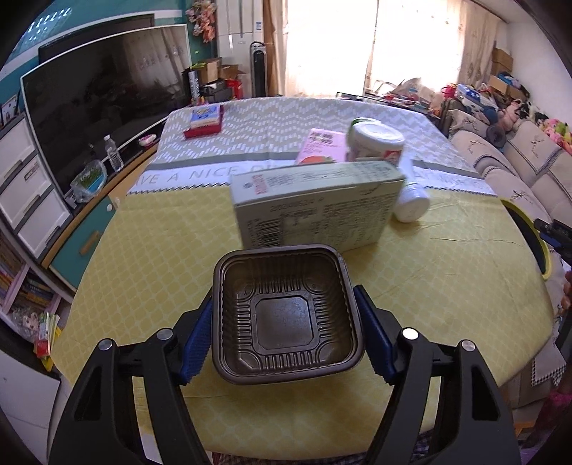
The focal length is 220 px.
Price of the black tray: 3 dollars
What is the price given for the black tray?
3 dollars
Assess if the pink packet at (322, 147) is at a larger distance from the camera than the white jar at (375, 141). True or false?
True
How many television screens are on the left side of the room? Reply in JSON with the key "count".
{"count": 1}
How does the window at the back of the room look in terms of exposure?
Overexposed, very bright
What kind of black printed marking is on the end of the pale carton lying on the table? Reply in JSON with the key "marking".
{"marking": "barcode"}
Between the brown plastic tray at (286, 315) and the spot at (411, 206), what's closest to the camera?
the brown plastic tray
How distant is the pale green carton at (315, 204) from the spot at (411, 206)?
11.2 cm
